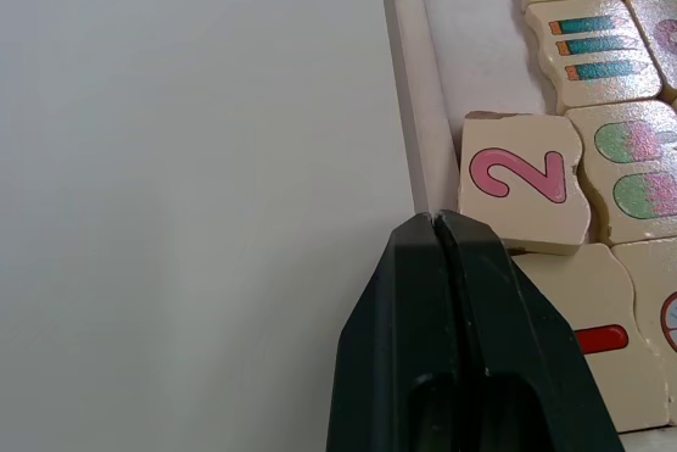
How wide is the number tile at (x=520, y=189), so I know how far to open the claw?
To grasp the number tile at (x=520, y=189), the gripper must open about 2.7 centimetres.
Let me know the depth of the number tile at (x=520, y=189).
The number tile at (x=520, y=189) sits 11.0 centimetres from the camera.
